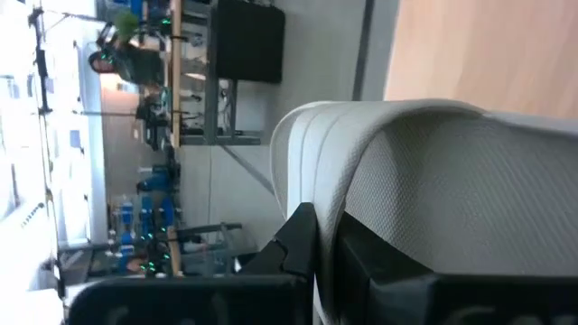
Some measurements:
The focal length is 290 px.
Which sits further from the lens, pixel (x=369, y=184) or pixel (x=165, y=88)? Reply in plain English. Looks like pixel (x=165, y=88).
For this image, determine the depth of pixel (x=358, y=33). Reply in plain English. 1.6 m, roughly.
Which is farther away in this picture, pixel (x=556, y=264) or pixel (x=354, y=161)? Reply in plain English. That's pixel (x=556, y=264).
